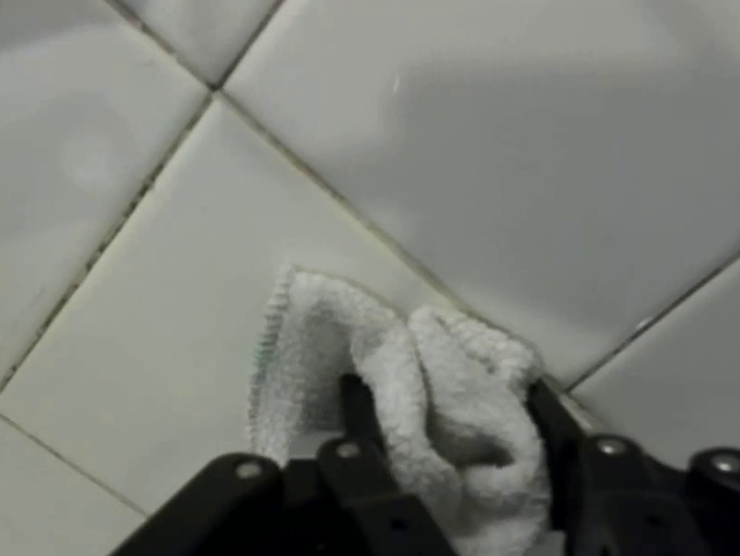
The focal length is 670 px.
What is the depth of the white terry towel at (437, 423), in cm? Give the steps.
Actual span ≈ 7.3 cm
Opposite edges: (264, 330), (547, 482)
Apparent span = √((547 - 264)² + (482 - 330)²) = 321 px
Depth = focal length × actual span / apparent span = 670 × 7.3 / 321 = 15.2 cm
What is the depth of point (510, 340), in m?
0.157
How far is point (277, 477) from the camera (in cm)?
12.1
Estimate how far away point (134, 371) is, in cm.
18.1
